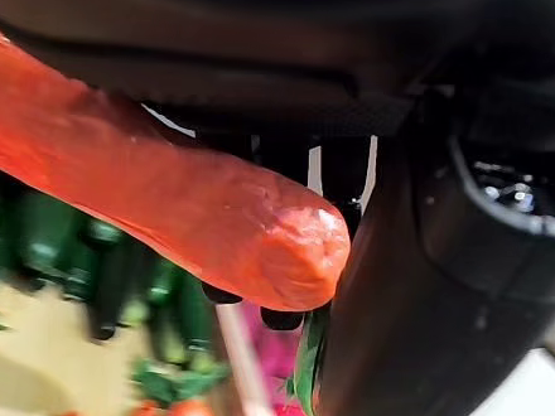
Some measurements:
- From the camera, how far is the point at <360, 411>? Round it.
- It's about 8 cm away.
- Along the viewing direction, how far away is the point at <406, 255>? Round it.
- About 6 cm from the camera.
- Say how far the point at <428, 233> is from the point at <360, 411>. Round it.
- It comes to 5 cm.
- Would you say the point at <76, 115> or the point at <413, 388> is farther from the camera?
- The point at <76, 115> lies farther out.
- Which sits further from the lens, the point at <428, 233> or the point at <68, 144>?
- I'd go with the point at <68, 144>.
